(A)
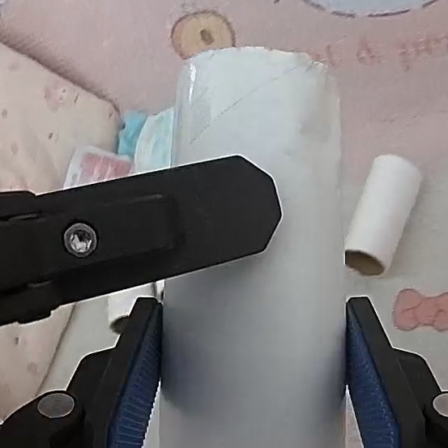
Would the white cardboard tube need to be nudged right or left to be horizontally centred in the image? left
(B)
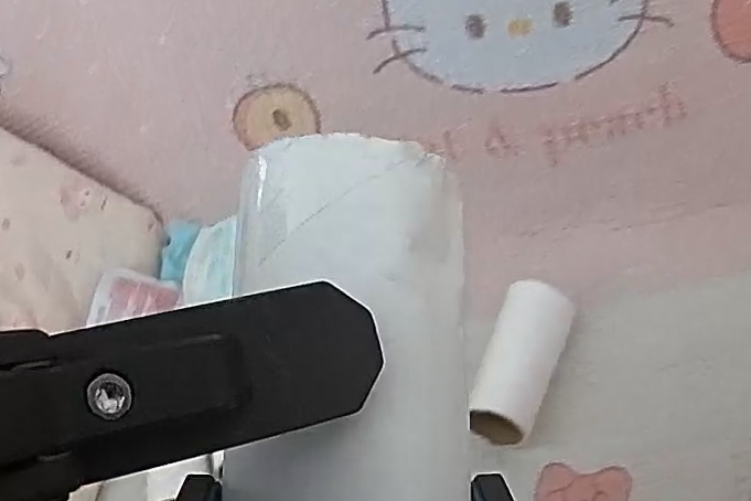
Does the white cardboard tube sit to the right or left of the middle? right
